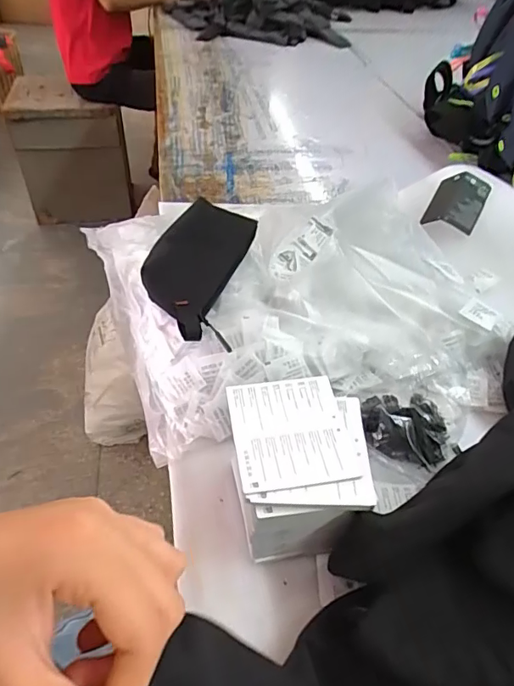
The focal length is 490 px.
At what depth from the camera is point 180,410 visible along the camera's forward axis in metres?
0.48

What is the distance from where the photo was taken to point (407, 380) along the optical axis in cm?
53.7

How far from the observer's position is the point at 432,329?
577 mm

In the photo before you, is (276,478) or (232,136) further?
(232,136)

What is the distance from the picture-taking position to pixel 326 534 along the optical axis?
15.22 inches

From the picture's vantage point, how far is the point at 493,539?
32.9 cm

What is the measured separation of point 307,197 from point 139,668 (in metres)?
0.83

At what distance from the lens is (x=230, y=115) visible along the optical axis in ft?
3.88

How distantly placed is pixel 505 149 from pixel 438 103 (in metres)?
0.23

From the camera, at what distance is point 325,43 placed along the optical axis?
5.885 feet

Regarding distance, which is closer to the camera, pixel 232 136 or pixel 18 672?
pixel 18 672

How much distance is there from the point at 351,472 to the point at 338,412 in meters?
0.06

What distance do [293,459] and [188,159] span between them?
0.77 m

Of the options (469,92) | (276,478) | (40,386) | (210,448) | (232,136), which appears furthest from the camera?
(40,386)

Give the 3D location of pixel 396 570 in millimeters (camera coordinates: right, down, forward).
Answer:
(96, 157, 336)

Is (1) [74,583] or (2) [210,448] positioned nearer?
(1) [74,583]

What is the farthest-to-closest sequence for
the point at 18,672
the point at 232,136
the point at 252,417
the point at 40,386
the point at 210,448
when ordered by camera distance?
1. the point at 40,386
2. the point at 232,136
3. the point at 210,448
4. the point at 252,417
5. the point at 18,672

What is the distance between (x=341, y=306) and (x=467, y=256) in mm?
256

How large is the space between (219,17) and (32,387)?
1563mm

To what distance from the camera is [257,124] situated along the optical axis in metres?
1.16

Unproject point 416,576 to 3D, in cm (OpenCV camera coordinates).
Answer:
(10.9, 15.8, 33.3)

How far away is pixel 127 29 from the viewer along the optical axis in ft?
7.18

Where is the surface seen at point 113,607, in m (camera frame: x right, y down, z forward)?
(-0.049, 0.091, 0.168)
